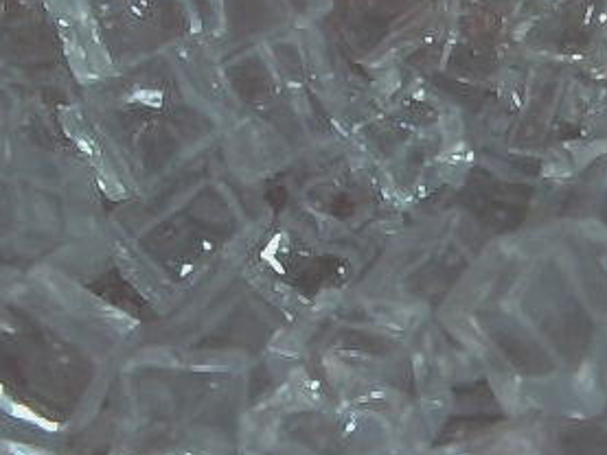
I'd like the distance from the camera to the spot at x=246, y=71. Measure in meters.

Around 0.192 metres.

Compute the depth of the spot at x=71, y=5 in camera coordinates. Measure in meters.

Around 0.189 metres.

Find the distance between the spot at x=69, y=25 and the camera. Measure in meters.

Around 0.189 metres.

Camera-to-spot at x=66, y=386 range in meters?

Around 0.161 metres.

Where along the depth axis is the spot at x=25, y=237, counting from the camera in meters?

Around 0.171 metres.

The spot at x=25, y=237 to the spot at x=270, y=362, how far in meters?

Around 0.046 metres.

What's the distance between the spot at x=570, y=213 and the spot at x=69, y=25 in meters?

Around 0.097 metres.

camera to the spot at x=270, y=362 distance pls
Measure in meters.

Around 0.165 metres.

